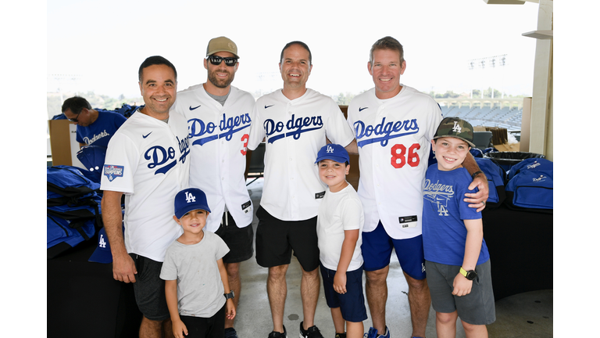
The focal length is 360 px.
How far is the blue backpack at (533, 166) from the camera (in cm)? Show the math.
Edges: (510, 169), (552, 167)
True size ≈ 36.2 cm
Size in the image = √((552 − 510)² + (169 − 167)²) = 42 px
Depth = focal length × true size ÷ size in the image = 360 × 36.2 ÷ 42 = 310.3 cm
